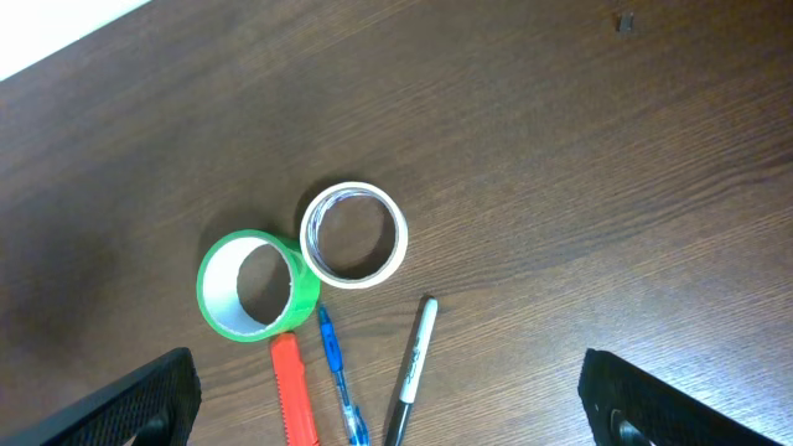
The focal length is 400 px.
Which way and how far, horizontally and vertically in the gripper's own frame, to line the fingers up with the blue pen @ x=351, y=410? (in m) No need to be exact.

left by 0.04 meters; down by 0.22 meters

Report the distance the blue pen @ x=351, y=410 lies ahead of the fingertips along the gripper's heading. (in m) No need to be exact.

approx. 0.17 meters

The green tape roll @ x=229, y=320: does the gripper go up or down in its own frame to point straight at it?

down

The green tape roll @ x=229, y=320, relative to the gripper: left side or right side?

left

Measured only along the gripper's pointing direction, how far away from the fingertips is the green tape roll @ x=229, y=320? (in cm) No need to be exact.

approx. 20 centimeters

